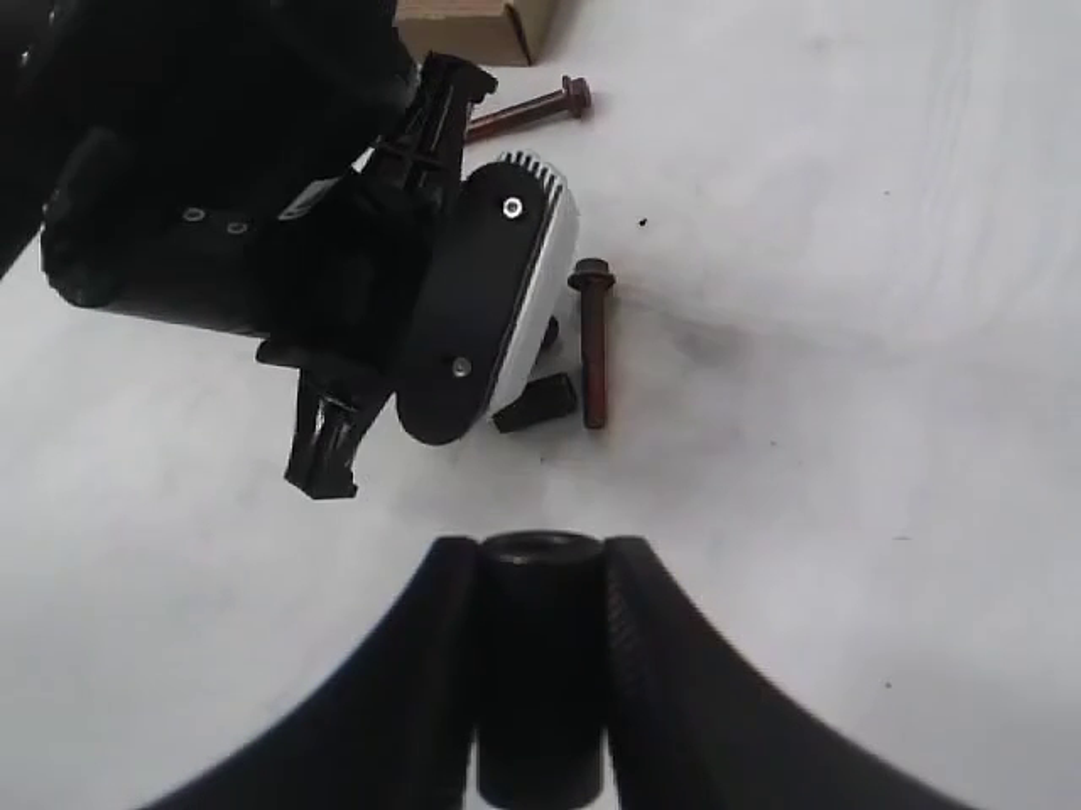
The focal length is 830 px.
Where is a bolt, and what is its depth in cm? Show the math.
Location: (592, 279)
Endpoints: (591, 259), (591, 429)
Apparent size = 429 - 259 = 170 px
Actual size: about 7.5 cm
Distance from the camera = focal length * actual size / apparent size = 830 * 7.5 / 170 = 36.6 cm
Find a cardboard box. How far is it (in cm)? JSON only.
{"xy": [485, 32], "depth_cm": 41.3}
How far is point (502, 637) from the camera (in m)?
0.10
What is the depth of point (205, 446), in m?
0.40
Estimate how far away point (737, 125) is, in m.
0.38
